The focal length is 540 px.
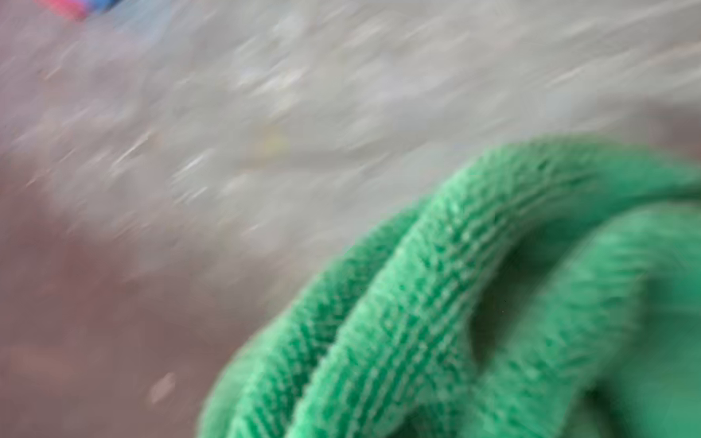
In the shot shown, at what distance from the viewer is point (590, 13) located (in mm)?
123

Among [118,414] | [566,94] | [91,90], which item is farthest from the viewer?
[91,90]

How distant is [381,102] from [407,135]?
0.016 m

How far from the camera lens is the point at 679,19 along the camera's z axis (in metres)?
0.110

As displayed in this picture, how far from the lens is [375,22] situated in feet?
0.546

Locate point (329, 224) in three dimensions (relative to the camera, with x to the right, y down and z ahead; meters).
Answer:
(-0.006, 0.002, 0.152)

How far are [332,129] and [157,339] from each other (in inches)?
3.62

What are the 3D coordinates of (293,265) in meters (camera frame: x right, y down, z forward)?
(-0.016, 0.013, 0.155)

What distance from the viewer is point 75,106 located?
0.983 feet

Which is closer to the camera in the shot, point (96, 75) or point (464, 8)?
point (464, 8)

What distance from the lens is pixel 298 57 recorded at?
186mm

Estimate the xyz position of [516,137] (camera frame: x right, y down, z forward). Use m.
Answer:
(0.038, -0.017, 0.123)

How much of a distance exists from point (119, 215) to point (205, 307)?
0.079 m

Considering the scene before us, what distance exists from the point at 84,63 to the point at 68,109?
0.086 ft

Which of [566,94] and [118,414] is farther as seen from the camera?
[118,414]

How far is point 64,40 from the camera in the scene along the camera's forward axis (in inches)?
13.52

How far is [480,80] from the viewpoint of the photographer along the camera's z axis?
13.5 cm

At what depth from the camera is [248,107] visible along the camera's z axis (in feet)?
0.640

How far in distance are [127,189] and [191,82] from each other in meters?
0.051

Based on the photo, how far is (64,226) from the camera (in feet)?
0.861

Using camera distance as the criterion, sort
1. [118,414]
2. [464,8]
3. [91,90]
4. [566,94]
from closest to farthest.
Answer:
[566,94] → [464,8] → [118,414] → [91,90]

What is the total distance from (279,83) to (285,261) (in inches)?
2.43
